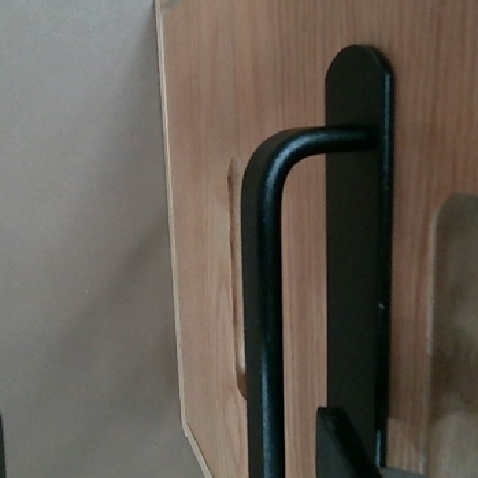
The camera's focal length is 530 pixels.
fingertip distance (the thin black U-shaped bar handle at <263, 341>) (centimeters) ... 5
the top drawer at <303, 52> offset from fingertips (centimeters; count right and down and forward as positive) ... [5, -11, 2]
